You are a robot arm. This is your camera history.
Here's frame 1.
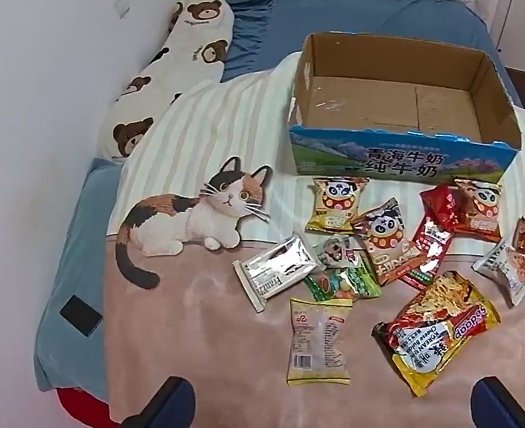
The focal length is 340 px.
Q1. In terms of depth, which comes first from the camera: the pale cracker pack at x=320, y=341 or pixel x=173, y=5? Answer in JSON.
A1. {"estimate": "pale cracker pack at x=320, y=341"}

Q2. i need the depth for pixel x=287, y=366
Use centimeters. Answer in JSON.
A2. {"estimate_cm": 43.3}

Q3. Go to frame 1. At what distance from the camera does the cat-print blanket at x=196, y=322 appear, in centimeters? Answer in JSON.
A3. {"estimate_cm": 47.3}

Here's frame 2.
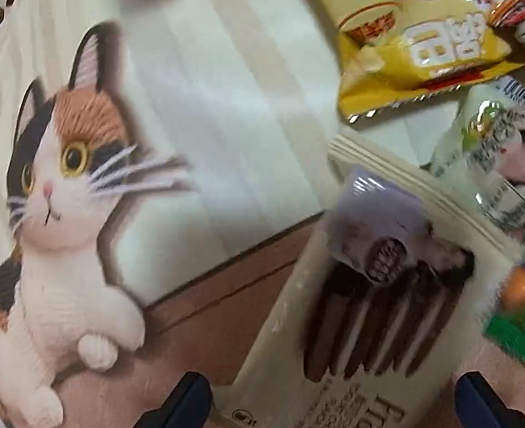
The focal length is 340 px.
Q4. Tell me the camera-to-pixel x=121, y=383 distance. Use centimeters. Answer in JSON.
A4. {"estimate_cm": 11.7}

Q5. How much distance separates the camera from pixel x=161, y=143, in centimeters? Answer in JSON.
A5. {"estimate_cm": 10.6}

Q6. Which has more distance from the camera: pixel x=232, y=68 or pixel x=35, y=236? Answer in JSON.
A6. {"estimate": "pixel x=35, y=236"}

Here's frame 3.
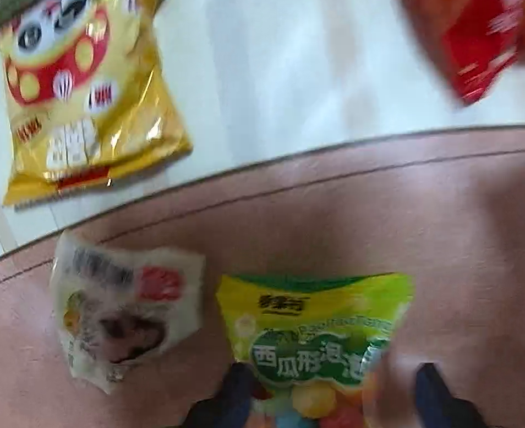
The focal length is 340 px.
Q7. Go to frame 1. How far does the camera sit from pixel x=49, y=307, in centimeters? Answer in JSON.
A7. {"estimate_cm": 86.5}

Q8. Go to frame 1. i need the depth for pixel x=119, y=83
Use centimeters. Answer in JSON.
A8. {"estimate_cm": 117.6}

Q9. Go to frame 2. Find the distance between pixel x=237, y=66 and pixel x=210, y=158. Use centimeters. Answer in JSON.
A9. {"estimate_cm": 2.9}

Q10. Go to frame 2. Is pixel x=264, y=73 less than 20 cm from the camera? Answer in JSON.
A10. {"estimate": true}

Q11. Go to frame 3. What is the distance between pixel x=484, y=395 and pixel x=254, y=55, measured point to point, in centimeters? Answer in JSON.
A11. {"estimate_cm": 18.1}

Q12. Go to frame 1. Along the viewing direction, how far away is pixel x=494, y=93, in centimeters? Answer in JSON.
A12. {"estimate_cm": 49.6}

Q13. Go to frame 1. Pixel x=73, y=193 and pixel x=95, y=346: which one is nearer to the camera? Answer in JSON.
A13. {"estimate": "pixel x=95, y=346"}

